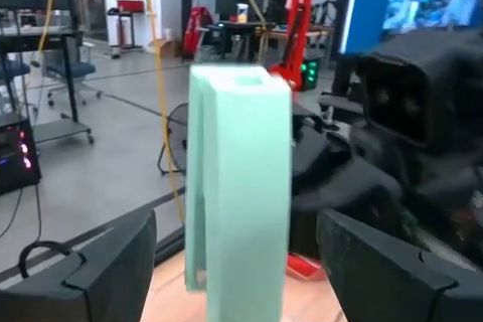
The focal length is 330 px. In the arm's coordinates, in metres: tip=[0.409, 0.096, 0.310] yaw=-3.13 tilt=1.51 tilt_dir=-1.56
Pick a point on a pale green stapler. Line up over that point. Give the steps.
Pale green stapler: at (237, 189)
Where the gripper would land: (229, 261)
Gap right in the image: about 0.001 m
Gap up in the image: about 0.008 m
Image right, in the arm's axes = (cos(yaw), sin(yaw)) = (cos(-3.13), sin(-3.13)) = (-1.000, -0.012)
Image up, in the arm's axes = (-sin(yaw), cos(yaw)) = (0.012, -1.000)
Move = gap right * image right + gap up * image up = 0.001 * (-1.000, -0.012) + 0.008 * (0.012, -1.000) = (-0.001, -0.008) m
Target = tip + move = (0.409, 0.096) + (-0.001, -0.008) = (0.408, 0.088) m
Distance to move = sqrt((-0.001)^2 + (-0.008)^2) = 0.008 m
Lined up to begin with (within 0.02 m)? 0.008 < 0.02, so yes
